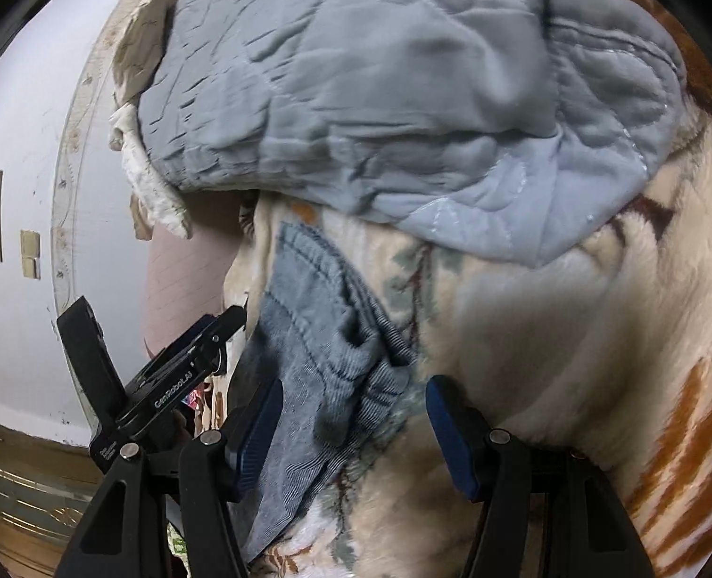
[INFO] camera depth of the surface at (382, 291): 15.9 centimetres
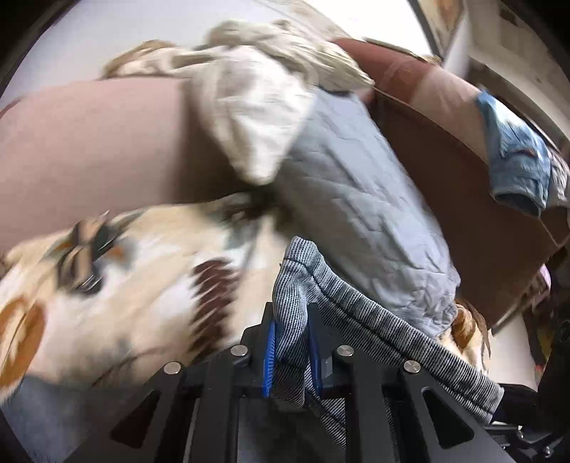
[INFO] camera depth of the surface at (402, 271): 33.6 centimetres
